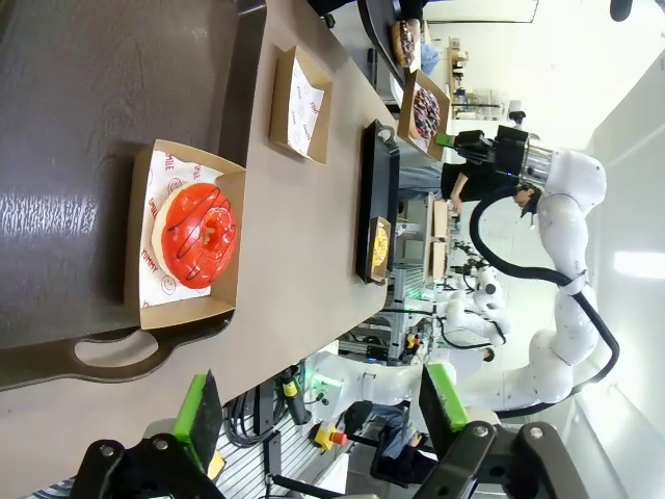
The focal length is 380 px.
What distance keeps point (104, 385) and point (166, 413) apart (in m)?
0.09

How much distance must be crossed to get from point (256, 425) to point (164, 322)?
1.899 ft

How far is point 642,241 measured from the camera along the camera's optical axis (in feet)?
7.37

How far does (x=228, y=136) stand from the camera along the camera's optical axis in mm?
372

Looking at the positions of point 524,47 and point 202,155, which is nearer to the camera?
point 202,155

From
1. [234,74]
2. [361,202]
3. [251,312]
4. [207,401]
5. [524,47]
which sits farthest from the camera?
[524,47]

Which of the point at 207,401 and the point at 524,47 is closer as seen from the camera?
the point at 207,401

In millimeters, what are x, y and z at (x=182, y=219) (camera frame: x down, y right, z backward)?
(-28, -122, -289)

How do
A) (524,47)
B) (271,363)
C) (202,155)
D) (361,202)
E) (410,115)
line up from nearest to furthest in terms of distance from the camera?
(202,155)
(271,363)
(410,115)
(361,202)
(524,47)

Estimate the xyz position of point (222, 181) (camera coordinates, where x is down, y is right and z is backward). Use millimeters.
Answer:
(-73, -109, -362)

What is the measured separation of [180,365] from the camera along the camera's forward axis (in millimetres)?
342

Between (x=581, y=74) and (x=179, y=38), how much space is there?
416.8 centimetres

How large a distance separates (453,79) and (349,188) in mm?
3803

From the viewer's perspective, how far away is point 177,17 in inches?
11.07

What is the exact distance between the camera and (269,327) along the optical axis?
509 mm

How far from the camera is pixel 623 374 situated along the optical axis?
2282 mm

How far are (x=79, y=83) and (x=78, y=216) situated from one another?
0.10 m

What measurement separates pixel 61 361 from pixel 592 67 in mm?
4298

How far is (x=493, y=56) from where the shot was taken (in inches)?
141.11

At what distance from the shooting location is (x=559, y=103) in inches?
133.53

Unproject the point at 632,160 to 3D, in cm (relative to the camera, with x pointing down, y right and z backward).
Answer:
(-79.5, 254.7, -239.1)

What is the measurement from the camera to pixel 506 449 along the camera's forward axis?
0.279ft

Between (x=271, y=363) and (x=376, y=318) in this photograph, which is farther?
(x=376, y=318)
